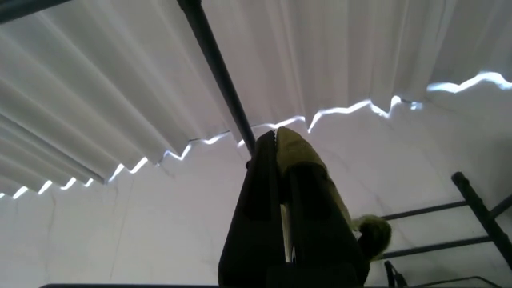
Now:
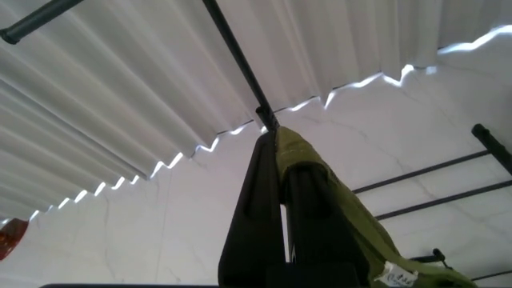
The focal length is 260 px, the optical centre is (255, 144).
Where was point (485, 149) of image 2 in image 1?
[463, 199]
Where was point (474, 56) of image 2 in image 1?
[460, 98]
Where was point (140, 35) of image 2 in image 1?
[109, 26]
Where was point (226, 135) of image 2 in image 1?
[200, 144]
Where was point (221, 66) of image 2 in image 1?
[202, 74]
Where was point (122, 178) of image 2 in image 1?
[74, 179]
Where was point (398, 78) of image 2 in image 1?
[387, 109]
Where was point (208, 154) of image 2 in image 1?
[177, 161]
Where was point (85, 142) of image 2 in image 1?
[29, 137]
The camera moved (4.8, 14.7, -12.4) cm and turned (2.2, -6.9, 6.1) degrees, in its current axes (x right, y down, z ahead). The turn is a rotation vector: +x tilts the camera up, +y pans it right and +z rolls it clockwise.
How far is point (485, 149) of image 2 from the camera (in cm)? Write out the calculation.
Same point in image 1: (463, 199)
Lens distortion: small
With the camera's turn undone = (463, 199) rotated by (-2.2, 6.9, -6.1) degrees = (528, 189)
Disparity in x = 528 - 485 = 43 px
Pixels from centre = 528 - 255 = 273 px
Depth = (focal length * move right - pixels from centre * move ahead) / disparity = (260 * 4.8 - 273 * (-12.4)) / 43 = (1248 - (-3385.2)) / 43 = 4633.2 / 43 = 107.7 cm
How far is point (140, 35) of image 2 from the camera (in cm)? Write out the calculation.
Same point in image 1: (109, 26)
Lens distortion: small
With the camera's turn undone = (109, 26) rotated by (-2.2, 6.9, -6.1) degrees = (139, 58)
Disparity in y = 58 - 35 = 23 px
Pixels from centre = 58 - 144 = -86 px
Depth = (focal length * move down - pixels from centre * move ahead) / disparity = (260 * 14.7 - (-86) * (-12.4)) / 23 = (3822 - 1066.4) / 23 = 2755.6 / 23 = 119.8 cm
